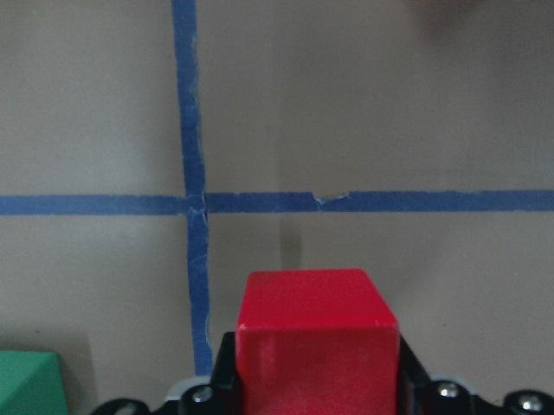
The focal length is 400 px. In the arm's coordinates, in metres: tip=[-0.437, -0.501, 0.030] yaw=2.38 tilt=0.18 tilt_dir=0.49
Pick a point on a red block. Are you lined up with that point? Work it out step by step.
Red block: at (318, 337)
Spot straight below the gripper: (309, 309)
Gap right in the image ≈ 0.001 m
Gap up in the image ≈ 0.030 m (measured in the arm's xy plane; from this camera angle, the point appears below the landing spot)
Image right, in the arm's axes = (cos(yaw), sin(yaw)) = (cos(2.38), sin(2.38)) = (-0.724, 0.690)
Image up, in the arm's axes = (-sin(yaw), cos(yaw)) = (-0.690, -0.724)
Move = gap right * image right + gap up * image up = 0.001 * (-0.724, 0.690) + 0.030 * (-0.690, -0.724) = (-0.021, -0.021) m
New position = tip + move = (-0.437, -0.501) + (-0.021, -0.021) = (-0.458, -0.522) m
Distance to move = sqrt((-0.021)^2 + (-0.021)^2) = 0.030 m
Lined up (within 0.02 m)? 0.030 >= 0.02, so no
